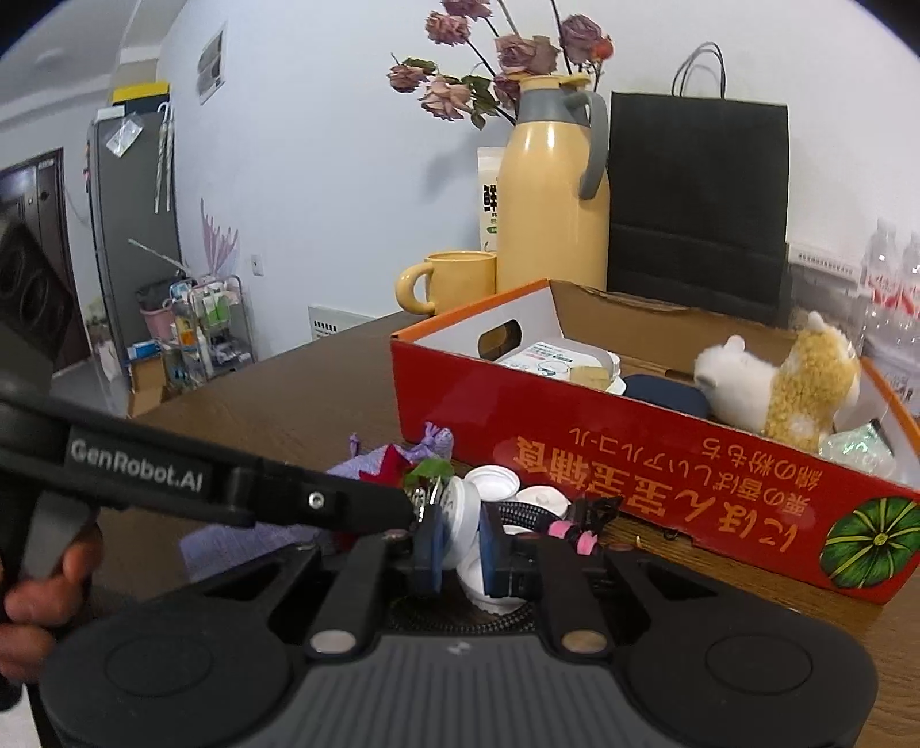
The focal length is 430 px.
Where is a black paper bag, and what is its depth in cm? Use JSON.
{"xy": [697, 170], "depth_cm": 41.4}
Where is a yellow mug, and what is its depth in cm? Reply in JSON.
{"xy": [458, 279], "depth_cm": 51.3}
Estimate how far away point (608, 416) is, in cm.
18.5
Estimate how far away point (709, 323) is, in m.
0.330
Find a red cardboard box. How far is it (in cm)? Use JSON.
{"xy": [752, 499], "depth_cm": 15.6}
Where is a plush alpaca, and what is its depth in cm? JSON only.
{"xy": [790, 403], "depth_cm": 22.5}
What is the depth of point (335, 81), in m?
0.848
